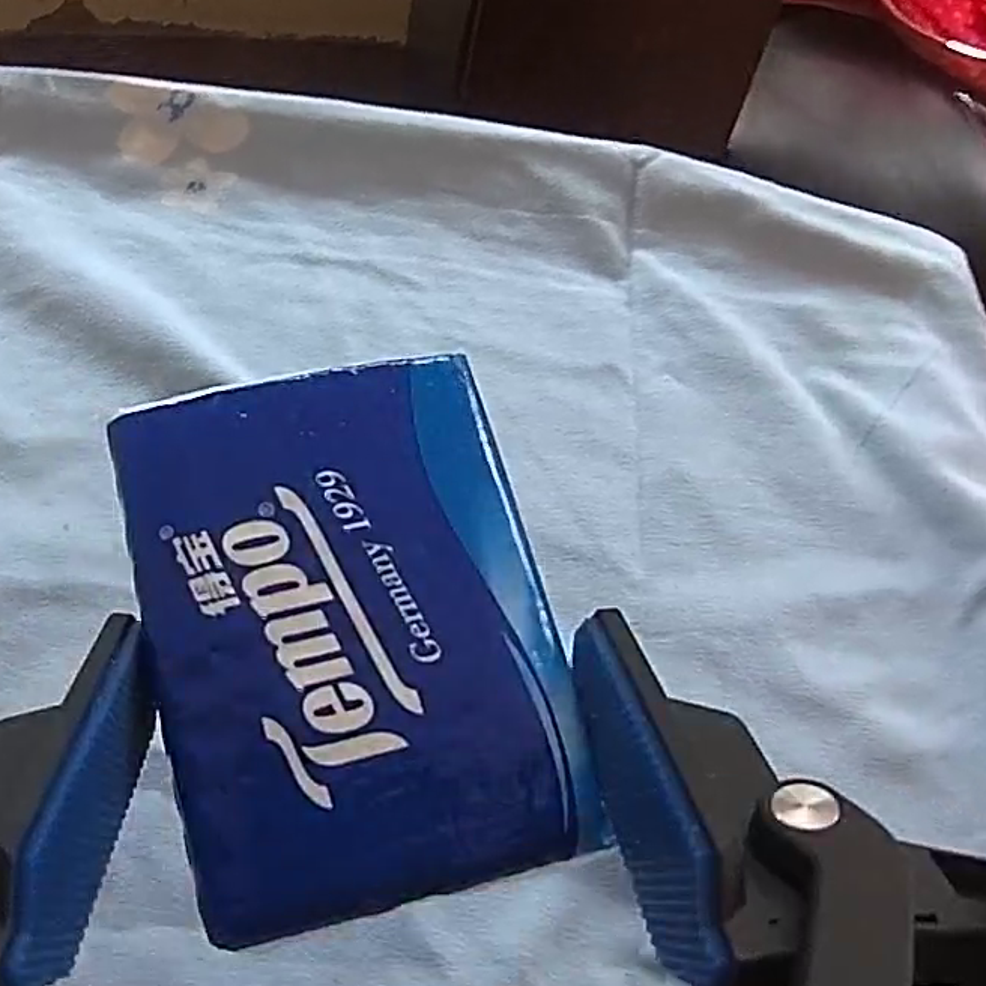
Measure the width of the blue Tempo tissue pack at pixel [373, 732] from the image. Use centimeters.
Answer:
5.0
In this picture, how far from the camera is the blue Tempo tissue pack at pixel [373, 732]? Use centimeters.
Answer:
10.5
